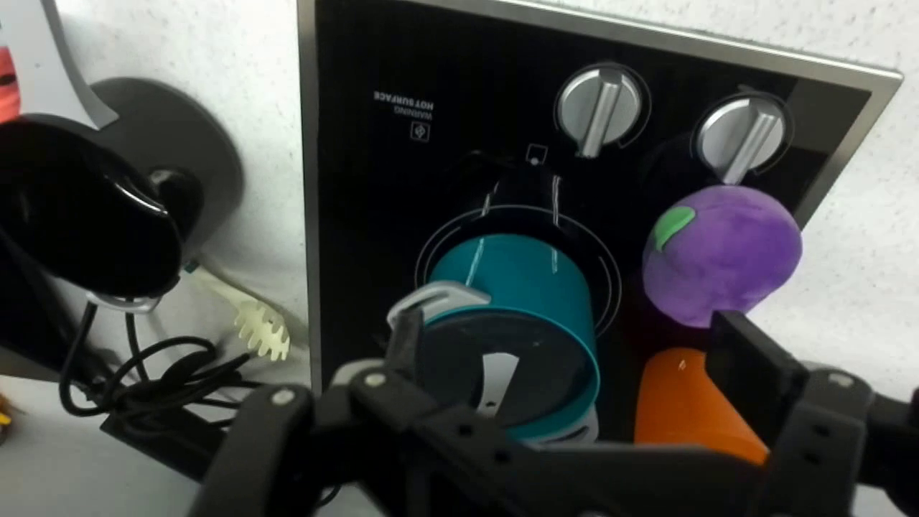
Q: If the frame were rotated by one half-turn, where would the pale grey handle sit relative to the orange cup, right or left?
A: Right.
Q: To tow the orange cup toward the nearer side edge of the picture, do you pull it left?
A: No.
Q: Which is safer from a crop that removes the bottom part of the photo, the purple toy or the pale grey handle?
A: The purple toy.
